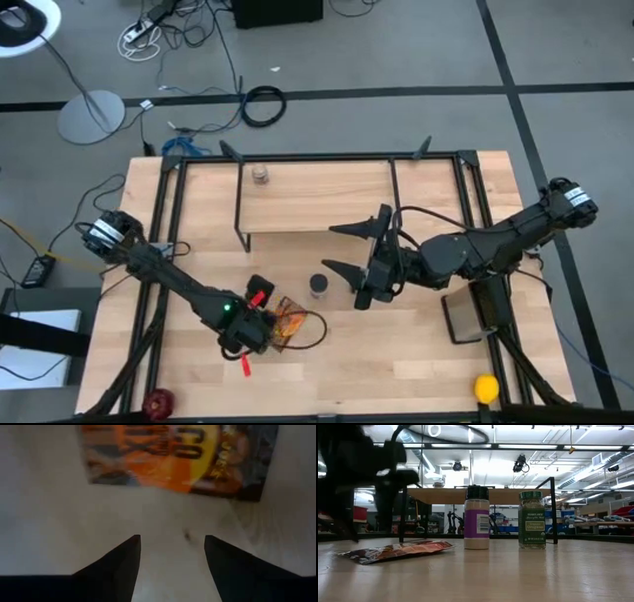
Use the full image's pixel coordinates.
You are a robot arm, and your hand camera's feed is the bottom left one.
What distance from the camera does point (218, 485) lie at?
0.112 m

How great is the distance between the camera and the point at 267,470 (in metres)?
0.101

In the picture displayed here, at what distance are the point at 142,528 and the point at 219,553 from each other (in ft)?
0.248

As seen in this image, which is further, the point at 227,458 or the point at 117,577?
the point at 227,458

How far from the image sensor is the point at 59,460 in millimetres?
153

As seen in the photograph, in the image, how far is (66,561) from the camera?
0.627 feet

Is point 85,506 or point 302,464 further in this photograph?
point 85,506

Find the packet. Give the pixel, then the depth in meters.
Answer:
[175, 457], 0.114 meters

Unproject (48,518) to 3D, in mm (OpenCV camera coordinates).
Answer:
(-126, 4, 181)

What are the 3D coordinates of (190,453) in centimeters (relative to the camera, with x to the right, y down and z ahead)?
(2.2, -4.3, 11.1)

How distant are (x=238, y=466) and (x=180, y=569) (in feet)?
0.312

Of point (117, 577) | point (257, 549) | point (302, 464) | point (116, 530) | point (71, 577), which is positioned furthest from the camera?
point (116, 530)

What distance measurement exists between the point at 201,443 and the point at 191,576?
4.27 inches

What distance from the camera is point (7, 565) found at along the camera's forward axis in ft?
0.780

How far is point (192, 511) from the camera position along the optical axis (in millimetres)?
125

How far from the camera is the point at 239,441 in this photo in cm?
10.1

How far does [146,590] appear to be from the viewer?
162 millimetres
